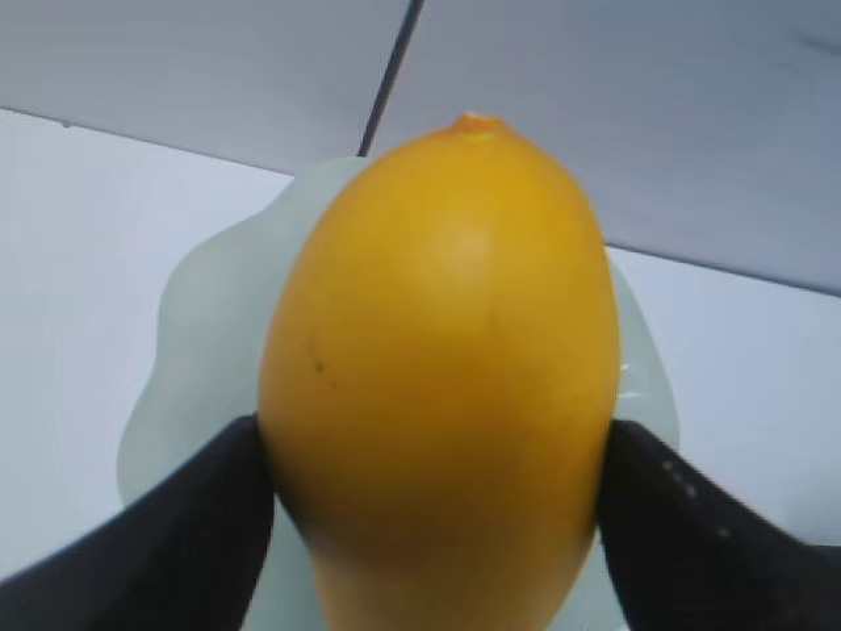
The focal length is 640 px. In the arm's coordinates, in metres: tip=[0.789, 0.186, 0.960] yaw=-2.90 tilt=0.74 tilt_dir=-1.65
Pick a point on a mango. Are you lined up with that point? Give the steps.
Mango: pixel (440, 381)
Where the gripper would land if lowered straight down: (432, 463)
Error right in the image ~ -0.010 m
Error up in the image ~ 0.009 m
Image right, in the arm's axes = (cos(yaw), sin(yaw)) = (cos(-2.90), sin(-2.90)) = (-0.971, -0.239)
Image up, in the arm's axes = (-sin(yaw), cos(yaw)) = (0.239, -0.971)
Move = error right * image right + error up * image up = -0.010 * (-0.971, -0.239) + 0.009 * (0.239, -0.971) = (0.012, -0.006) m
Target = tip + move = (0.789, 0.186) + (0.012, -0.006) = (0.801, 0.180) m
Distance to move = sqrt(0.012**2 + (-0.006)**2) = 0.013 m
Lined up (within 0.02 m)? 0.013 < 0.02, so yes
